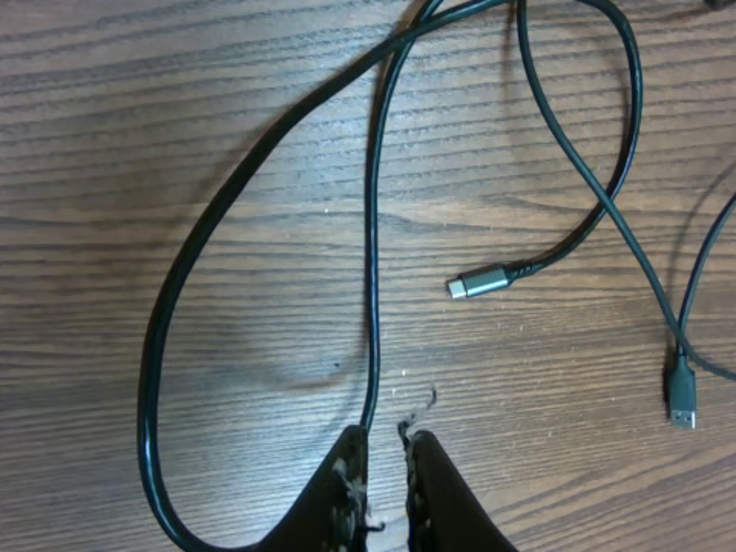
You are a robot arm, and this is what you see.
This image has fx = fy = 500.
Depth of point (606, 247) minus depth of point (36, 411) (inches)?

By about 1.5 inches.

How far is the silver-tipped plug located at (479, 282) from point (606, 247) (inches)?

Around 2.9 inches, point to point.

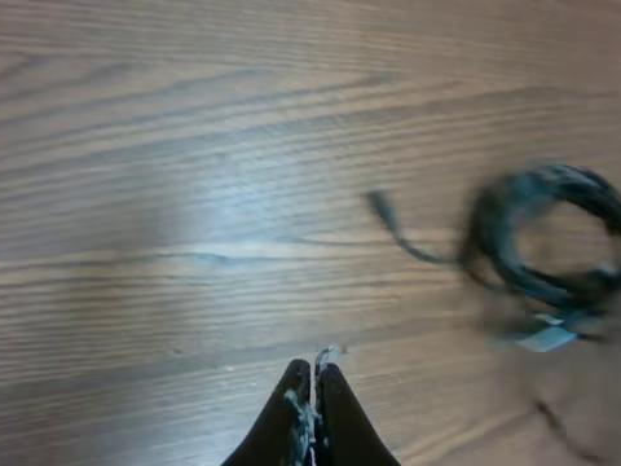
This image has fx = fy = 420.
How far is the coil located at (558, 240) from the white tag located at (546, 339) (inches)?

Around 3.6 inches, point to point.

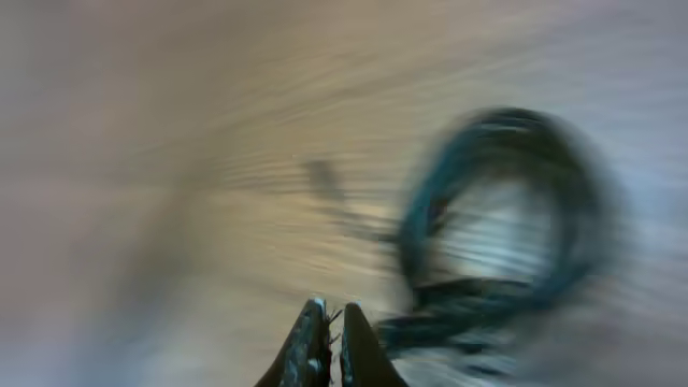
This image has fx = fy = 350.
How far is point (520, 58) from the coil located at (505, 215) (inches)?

Around 3.8 inches, point to point.

